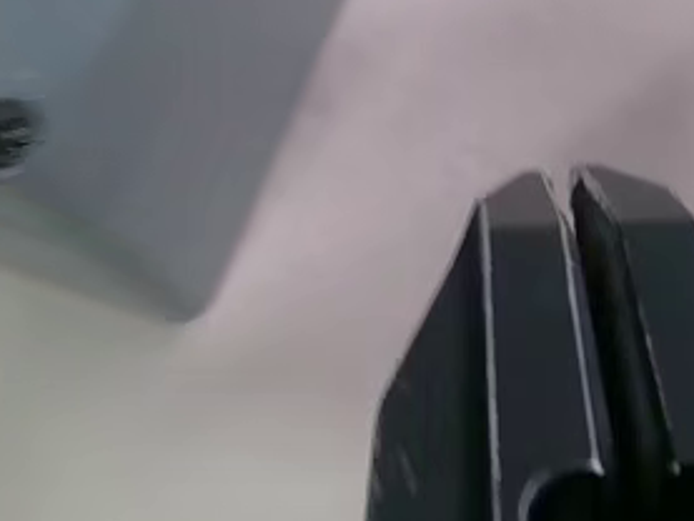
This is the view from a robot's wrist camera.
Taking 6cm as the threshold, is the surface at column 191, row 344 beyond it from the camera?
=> yep
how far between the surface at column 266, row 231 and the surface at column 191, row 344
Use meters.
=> about 0.019m
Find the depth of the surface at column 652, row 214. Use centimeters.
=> about 7.7cm
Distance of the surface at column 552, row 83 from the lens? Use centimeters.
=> about 14.6cm
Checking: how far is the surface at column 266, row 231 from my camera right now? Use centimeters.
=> about 14.9cm
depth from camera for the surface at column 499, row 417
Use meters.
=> about 0.064m
